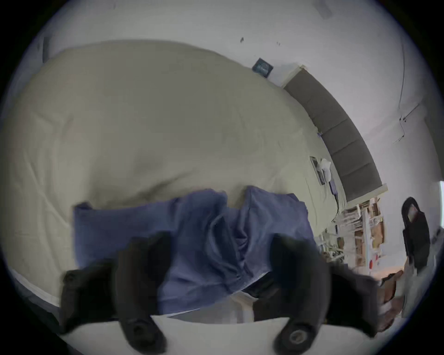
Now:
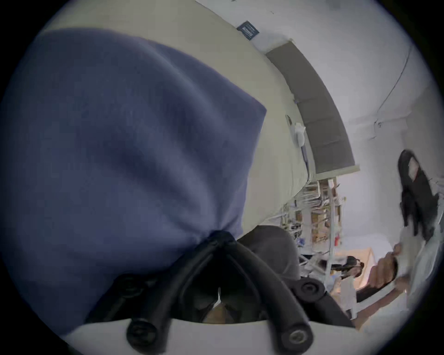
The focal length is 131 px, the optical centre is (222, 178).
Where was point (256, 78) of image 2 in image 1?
[277, 141]
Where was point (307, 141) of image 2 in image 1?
[335, 172]
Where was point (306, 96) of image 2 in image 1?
[328, 125]
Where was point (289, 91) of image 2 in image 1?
[312, 125]
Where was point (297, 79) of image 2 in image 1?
[318, 109]
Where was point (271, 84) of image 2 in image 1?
[293, 133]
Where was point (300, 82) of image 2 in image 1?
[320, 112]
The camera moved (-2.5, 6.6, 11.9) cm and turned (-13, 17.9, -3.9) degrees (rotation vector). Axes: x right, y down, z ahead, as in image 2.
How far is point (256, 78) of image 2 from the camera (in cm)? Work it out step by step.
In image 1: (277, 141)
Lens distortion: too large to triangulate
Depth ~ 28.6 cm
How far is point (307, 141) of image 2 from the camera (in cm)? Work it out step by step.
In image 1: (335, 172)
Lens distortion: too large to triangulate
Depth ~ 67.8 cm
